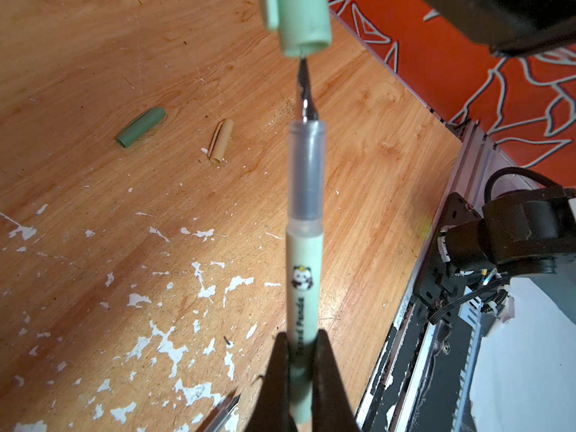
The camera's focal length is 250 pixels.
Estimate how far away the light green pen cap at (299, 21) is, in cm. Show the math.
Real size ≈ 1.6 cm
Edge pixels: (265, 25), (329, 19)
Size in the image = √((329 − 265)² + (25 − 19)²) = 64 px
Distance = focal length × real size / size in the image = 250 × 1.6 / 64 = 6.2 cm
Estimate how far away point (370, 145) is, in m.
0.399
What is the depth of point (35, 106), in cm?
24.7
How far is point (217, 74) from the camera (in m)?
0.337
